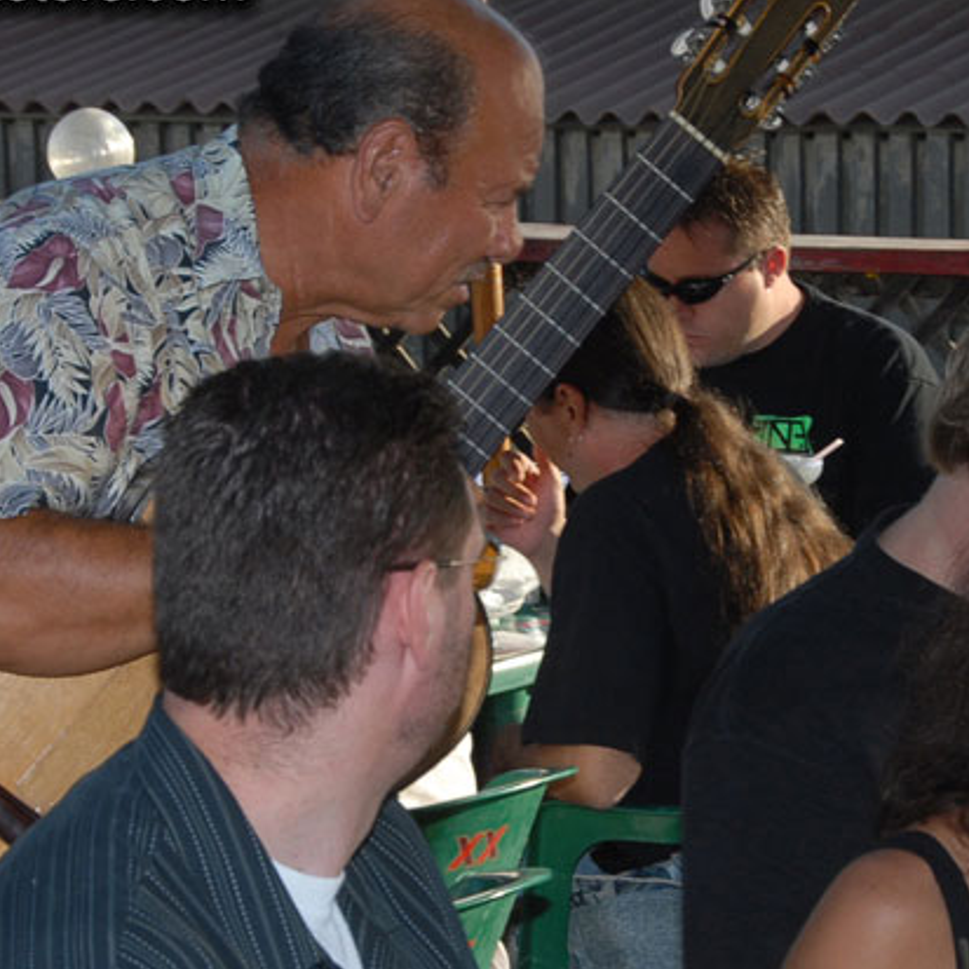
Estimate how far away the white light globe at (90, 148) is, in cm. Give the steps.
Edges: (44, 146), (136, 147)
True span ≈ 25.2 cm
Span in pixels = sqrt((136 - 44)^2 + (147 - 146)^2) = 92 px
Focal length ≈ 2680 px
Distance from the camera = focal length * true span / span in pixels = 2680 * 25.2 / 92 = 734.1 cm
